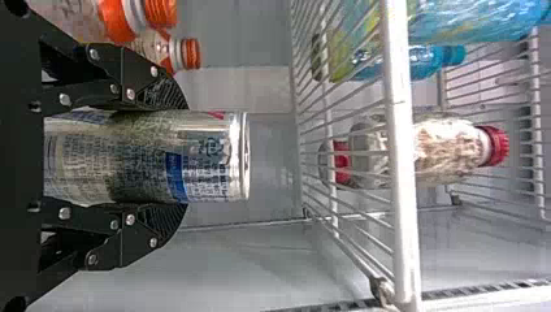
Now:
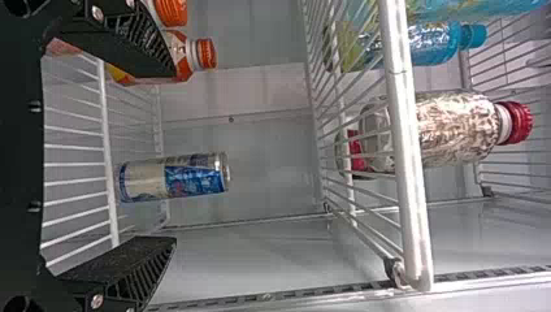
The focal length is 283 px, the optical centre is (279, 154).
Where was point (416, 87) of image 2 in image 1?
hidden
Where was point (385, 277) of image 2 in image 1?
[370, 295]
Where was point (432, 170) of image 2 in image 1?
hidden
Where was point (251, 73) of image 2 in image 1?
[234, 73]
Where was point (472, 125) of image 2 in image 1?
[457, 150]
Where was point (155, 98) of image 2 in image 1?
hidden
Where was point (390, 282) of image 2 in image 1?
[375, 301]
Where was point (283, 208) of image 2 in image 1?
[262, 212]
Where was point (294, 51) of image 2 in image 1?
[278, 52]
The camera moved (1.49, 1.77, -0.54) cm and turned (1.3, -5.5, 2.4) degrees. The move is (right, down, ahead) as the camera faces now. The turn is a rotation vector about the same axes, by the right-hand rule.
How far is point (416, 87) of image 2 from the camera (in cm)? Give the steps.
Same point in image 1: hidden, so can't triangulate
Depth by eye ≈ 50.5 cm
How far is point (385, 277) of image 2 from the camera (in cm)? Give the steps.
Same point in image 1: (370, 295)
Lens distortion: small
Corrected for the turn = (370, 295) rotated by (-1.3, 5.5, -2.4) degrees = (409, 304)
Disparity in y = 304 - 277 = 27 px
Pixels from centre = 304 - 154 = 150 px
Depth = (focal length * move down - pixels from centre * move ahead) / disparity = (283 * 1.77 - 150 * (-0.54)) / 27 = (500.91 - (-81)) / 27 = 581.91 / 27 = 21.6 cm
